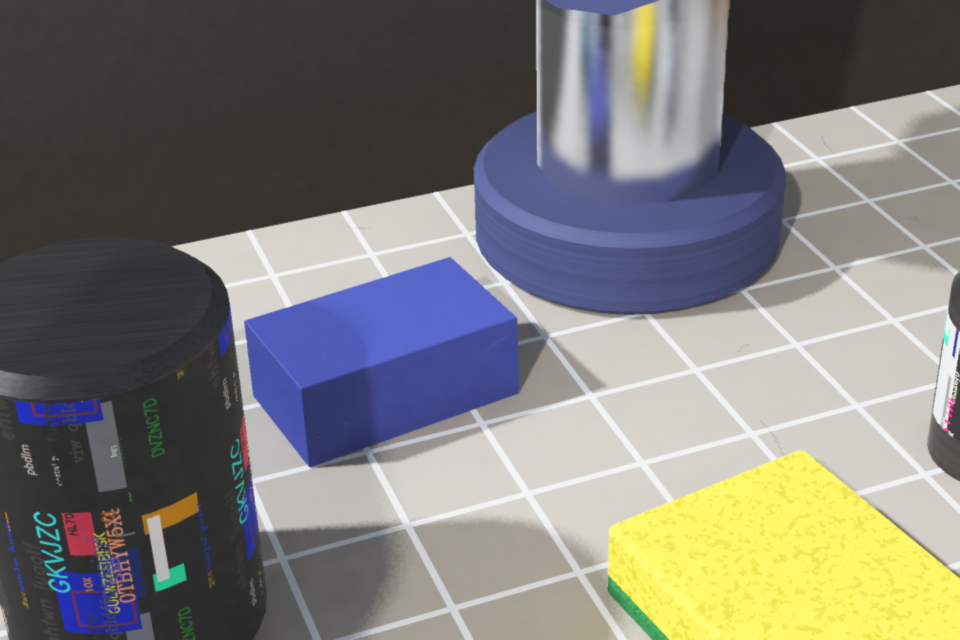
the block @ column 382, row 359 measured width	55 millimetres
the block @ column 382, row 359 span	94 millimetres
